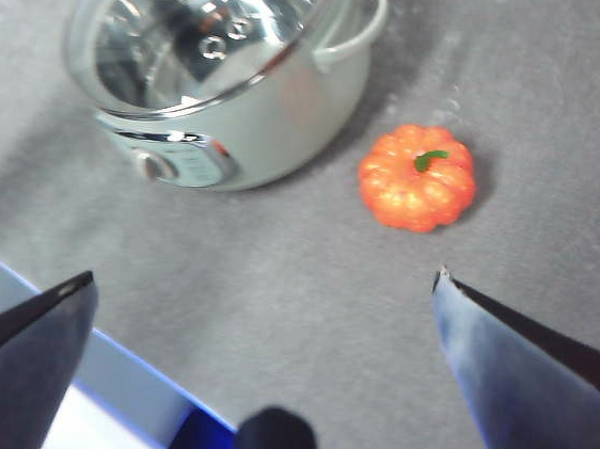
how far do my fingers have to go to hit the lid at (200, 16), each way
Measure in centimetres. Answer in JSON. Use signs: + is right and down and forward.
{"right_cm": -6.6, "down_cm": -6.1, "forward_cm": 39.9}
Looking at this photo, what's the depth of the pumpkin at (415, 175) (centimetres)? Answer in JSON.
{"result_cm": 34.1}
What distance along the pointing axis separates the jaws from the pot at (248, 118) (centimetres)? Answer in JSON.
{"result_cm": 21.9}
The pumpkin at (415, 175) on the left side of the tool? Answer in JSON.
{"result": false}
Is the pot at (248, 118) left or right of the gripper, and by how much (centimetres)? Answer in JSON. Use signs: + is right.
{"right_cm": -1.2}
